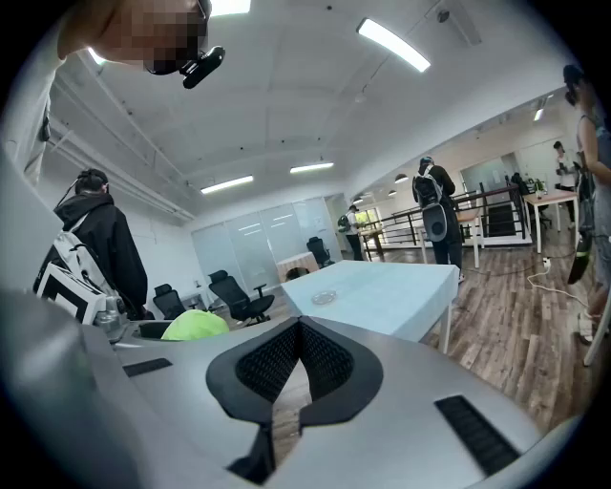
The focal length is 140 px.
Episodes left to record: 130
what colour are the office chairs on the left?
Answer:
The office chairs are black.
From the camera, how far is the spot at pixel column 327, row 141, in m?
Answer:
3.64 m.
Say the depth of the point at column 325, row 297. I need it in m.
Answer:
0.83 m.
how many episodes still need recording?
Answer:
There are 130 episodes left to record.
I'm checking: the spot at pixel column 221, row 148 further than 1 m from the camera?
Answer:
Yes.
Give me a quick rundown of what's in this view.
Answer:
It's a wide fisheye view of a bright indoor workspace with a wood-look floor, tables and office chairs. Several people are standing around, some wearing backpacks. A gripper with dark textured jaws fills the bottom of the frame.
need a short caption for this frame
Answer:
Fisheye gripper view of a busy workspace
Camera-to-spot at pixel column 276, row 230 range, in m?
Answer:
4.20 m.
